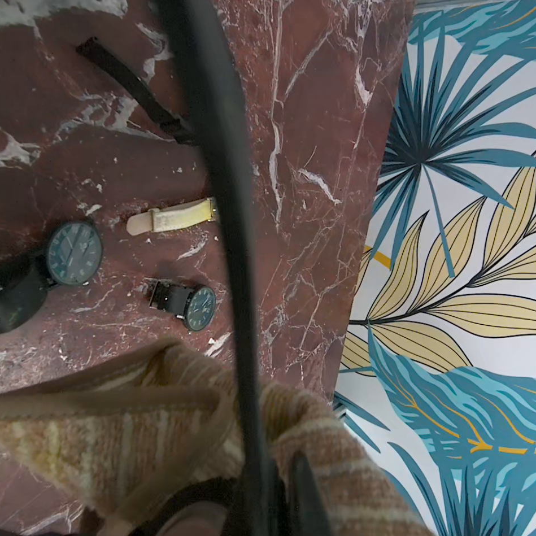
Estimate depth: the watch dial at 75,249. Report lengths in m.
Close to 0.244 metres.

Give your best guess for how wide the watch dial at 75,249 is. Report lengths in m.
Around 0.034 metres across.

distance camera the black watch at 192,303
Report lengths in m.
I'd estimate 0.336 metres.

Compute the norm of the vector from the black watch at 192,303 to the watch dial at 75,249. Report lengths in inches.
Roughly 4.6 inches in a straight line.

